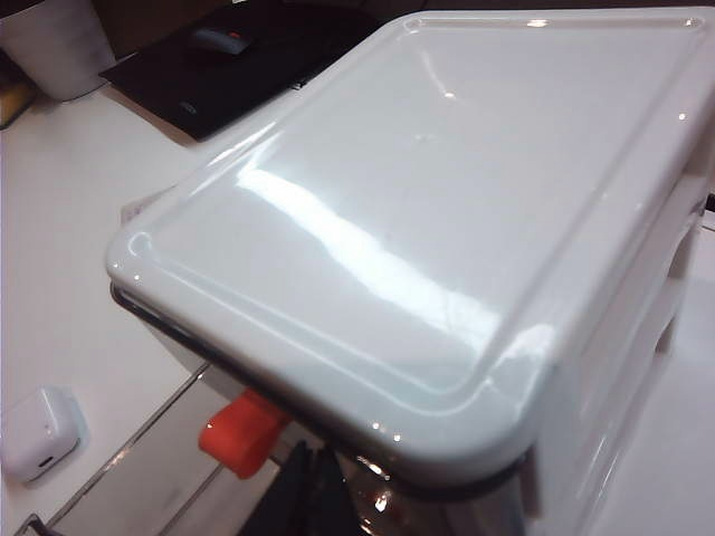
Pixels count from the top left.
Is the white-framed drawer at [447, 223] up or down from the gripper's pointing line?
Up.
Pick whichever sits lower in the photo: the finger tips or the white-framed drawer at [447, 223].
The finger tips.
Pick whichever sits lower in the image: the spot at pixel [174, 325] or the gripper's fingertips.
The gripper's fingertips.
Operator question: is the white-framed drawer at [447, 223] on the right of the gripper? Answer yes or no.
yes
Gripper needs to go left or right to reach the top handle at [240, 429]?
Left!
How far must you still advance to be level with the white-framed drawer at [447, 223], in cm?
4.5 centimeters forward.
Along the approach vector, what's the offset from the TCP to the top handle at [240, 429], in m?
Approximately 0.020 meters.
